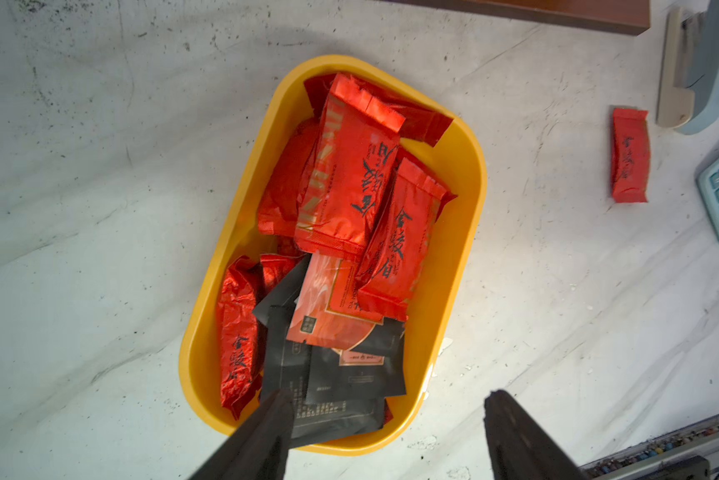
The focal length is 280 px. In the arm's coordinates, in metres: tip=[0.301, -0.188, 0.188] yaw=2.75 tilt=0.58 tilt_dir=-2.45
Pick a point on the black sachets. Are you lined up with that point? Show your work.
Black sachets: at (346, 380)
Going straight down, the gripper lands at: (348, 329)
Error right in the image ≈ -0.001 m
Error up in the image ≈ -0.033 m
Image right, in the arm's axes = (cos(yaw), sin(yaw)) = (cos(2.75), sin(2.75)) = (-0.924, 0.382)
Image up, in the arm's axes = (-sin(yaw), cos(yaw)) = (-0.382, -0.924)
Move = error right * image right + error up * image up = -0.001 * (-0.924, 0.382) + (-0.033) * (-0.382, -0.924) = (0.014, 0.030) m
New position = tip + move = (0.301, -0.188) + (0.014, 0.030) = (0.315, -0.158) m
Distance to move = sqrt(0.014^2 + 0.030^2) = 0.033 m
Lined up (within 0.02 m)? 0.033 >= 0.02, so no
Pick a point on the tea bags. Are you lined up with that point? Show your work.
Tea bags: at (359, 182)
Going straight down, the gripper lands at: (348, 329)
Error right in the image ≈ 0.005 m
Error up in the image ≈ 0.094 m
Image right, in the arm's axes = (cos(yaw), sin(yaw)) = (cos(2.75), sin(2.75)) = (-0.924, 0.382)
Image up, in the arm's axes = (-sin(yaw), cos(yaw)) = (-0.382, -0.924)
Move = error right * image right + error up * image up = 0.005 * (-0.924, 0.382) + 0.094 * (-0.382, -0.924) = (-0.041, -0.085) m
New position = tip + move = (0.301, -0.188) + (-0.041, -0.085) = (0.260, -0.273) m
Distance to move = sqrt((-0.041)^2 + (-0.085)^2) = 0.094 m
Lined up (within 0.02 m)? 0.094 >= 0.02, so no
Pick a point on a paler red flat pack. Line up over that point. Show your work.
Paler red flat pack: at (330, 303)
Going straight down, the gripper lands at: (348, 329)
Error right in the image ≈ -0.013 m
Error up in the image ≈ 0.018 m
Image right, in the arm's axes = (cos(yaw), sin(yaw)) = (cos(2.75), sin(2.75)) = (-0.924, 0.382)
Image up, in the arm's axes = (-sin(yaw), cos(yaw)) = (-0.382, -0.924)
Move = error right * image right + error up * image up = -0.013 * (-0.924, 0.382) + 0.018 * (-0.382, -0.924) = (0.005, -0.022) m
New position = tip + move = (0.301, -0.188) + (0.005, -0.022) = (0.306, -0.210) m
Distance to move = sqrt(0.005^2 + (-0.022)^2) = 0.023 m
Lined up before moving (within 0.02 m)? 0.023 >= 0.02, so no
